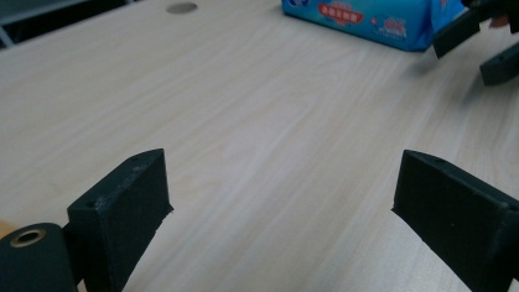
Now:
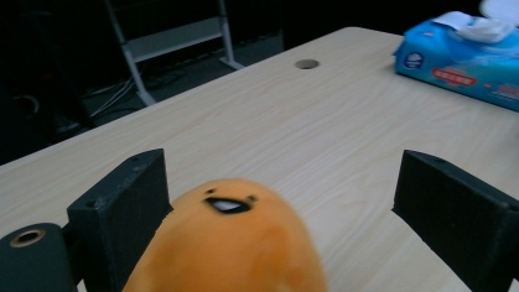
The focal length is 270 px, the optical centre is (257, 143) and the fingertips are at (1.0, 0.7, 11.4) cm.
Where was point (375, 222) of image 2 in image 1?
[227, 209]
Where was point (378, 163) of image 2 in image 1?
[244, 127]
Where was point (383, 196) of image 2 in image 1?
[242, 172]
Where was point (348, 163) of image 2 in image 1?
[206, 130]
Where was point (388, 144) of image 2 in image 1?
[261, 99]
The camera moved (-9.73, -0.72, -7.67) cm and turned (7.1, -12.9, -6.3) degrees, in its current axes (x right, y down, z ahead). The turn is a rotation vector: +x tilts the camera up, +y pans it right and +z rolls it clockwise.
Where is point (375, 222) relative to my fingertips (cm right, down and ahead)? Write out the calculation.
Same point in image 1: (227, 209)
Lens distortion: small
Corrected for the turn = (227, 209) rotated by (-7.1, 12.9, 6.3) degrees = (279, 245)
Disparity in x = 279 - 375 = -96 px
Pixels from centre = 279 - 257 = 22 px
Depth = (focal length * move right - pixels from centre * move ahead) / disparity = (270 * (-9.73) - 22 * (-7.67)) / (-96) = (-2627.1 - (-168.74)) / (-96) = -2458.36 / (-96) = 25.6 cm
Right of the camera = (x - centre x) * depth / focal length = (375 - 257) * 25.6 / 270 = 11.2 cm
Down from the camera = (y - centre y) * depth / focal length = (222 - 143) * 25.6 / 270 = 7.5 cm
Offset = (right, down, depth) - fingertips = (11.2, 7.5, 25.6) - (1.0, 0.7, 11.4) = (10.2, 6.8, 14.2) cm
Is that point where the fingertips would close? no
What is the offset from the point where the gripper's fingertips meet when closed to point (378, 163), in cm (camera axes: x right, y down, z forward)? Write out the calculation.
Same point in image 1: (244, 127)
Lens distortion: small
Corrected for the turn = (244, 127) rotated by (-7.1, 12.9, 6.3) degrees = (305, 163)
Disparity in x = 305 - 378 = -73 px
Pixels from centre = 305 - 257 = 48 px
Depth = (focal length * move right - pixels from centre * move ahead) / disparity = (270 * (-9.73) - 48 * (-7.67)) / (-73) = (-2627.1 - (-368.16)) / (-73) = -2258.94 / (-73) = 30.9 cm
Right of the camera = (x - centre x) * depth / focal length = (378 - 257) * 30.9 / 270 = 13.8 cm
Down from the camera = (y - centre y) * depth / focal length = (163 - 143) * 30.9 / 270 = 2.3 cm
Offset = (right, down, depth) - fingertips = (13.8, 2.3, 30.9) - (1.0, 0.7, 11.4) = (12.8, 1.6, 19.5) cm
Is that point where the fingertips would close? no
